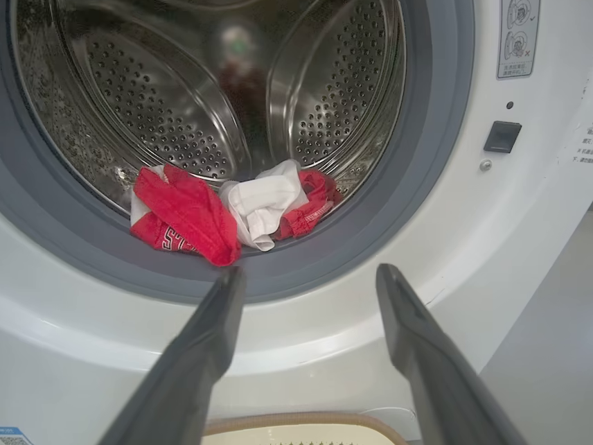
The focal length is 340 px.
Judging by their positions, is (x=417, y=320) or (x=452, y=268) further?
(x=452, y=268)

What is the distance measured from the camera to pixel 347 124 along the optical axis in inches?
22.48

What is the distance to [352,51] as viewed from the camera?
52.1cm

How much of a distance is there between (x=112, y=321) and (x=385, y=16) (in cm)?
51.7

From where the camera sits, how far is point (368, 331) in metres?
0.325

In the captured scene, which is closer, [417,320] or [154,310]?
[417,320]

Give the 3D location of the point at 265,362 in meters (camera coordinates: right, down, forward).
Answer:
(-0.031, 0.143, 0.334)

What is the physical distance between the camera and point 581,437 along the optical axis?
0.507 meters

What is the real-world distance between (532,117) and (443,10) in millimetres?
104

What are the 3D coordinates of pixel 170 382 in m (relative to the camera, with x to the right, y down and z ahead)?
(-0.026, 0.033, 0.068)

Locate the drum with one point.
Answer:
[179, 117]

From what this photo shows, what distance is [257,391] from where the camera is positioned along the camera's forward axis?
0.350m

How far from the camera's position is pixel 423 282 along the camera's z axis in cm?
30.5

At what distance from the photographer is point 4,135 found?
23.0cm

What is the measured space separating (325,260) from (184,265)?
4.99 inches

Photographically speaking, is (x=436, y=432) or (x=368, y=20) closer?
(x=436, y=432)

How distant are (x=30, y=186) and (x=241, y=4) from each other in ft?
1.231

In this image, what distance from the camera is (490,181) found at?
0.261 m
